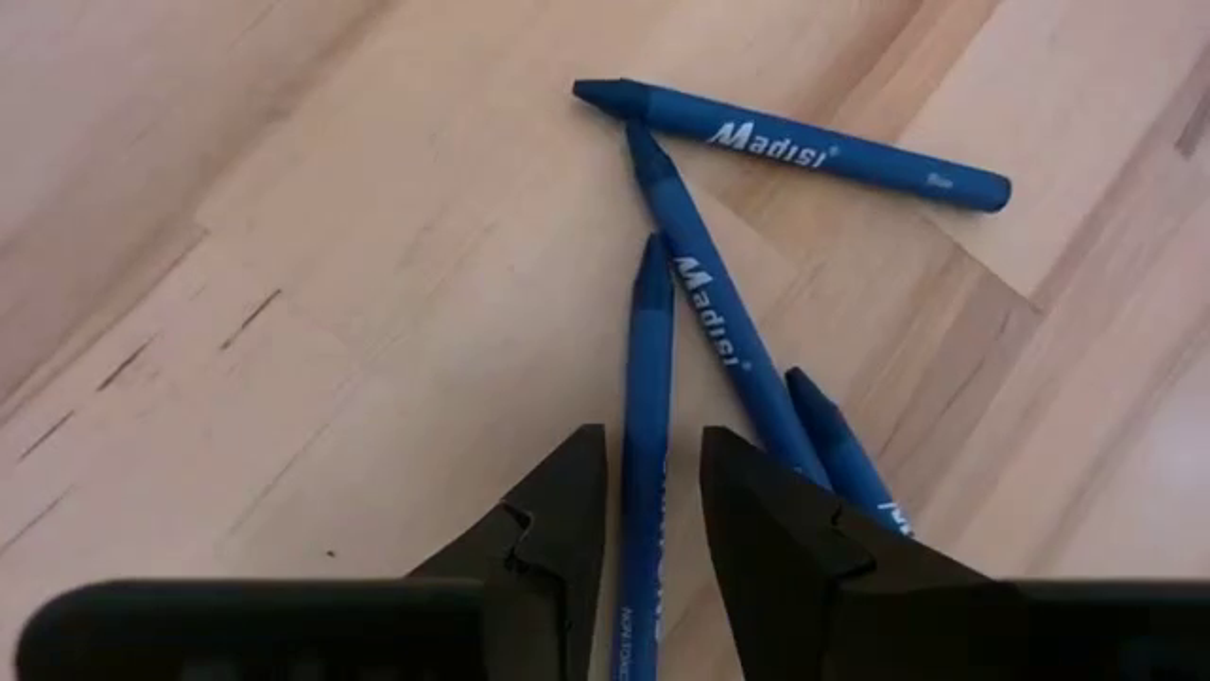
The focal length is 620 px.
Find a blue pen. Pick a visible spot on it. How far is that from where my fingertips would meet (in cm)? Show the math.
Where the fingertips would meet: at (659, 448), depth ≈ 10.9 cm
Blue pen: at (683, 114), depth ≈ 11.2 cm
Ahead = object depth - fingertip depth = 11.2 - 10.9 = 0.3 cm
Right of the fingertips ≈ 0.5 cm
Down from the fingertips ≈ -6.0 cm
Straight-line distance = sqrt(ahead^2 + right^2 + down^2) = sqrt(0.3^2 + 0.5^2 + (-6.0)^2) = 6.0 cm
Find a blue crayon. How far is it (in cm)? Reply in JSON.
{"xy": [649, 358], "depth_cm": 10.7}
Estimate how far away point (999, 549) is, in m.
0.115
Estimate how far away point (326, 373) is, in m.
0.103
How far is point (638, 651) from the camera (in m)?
0.101
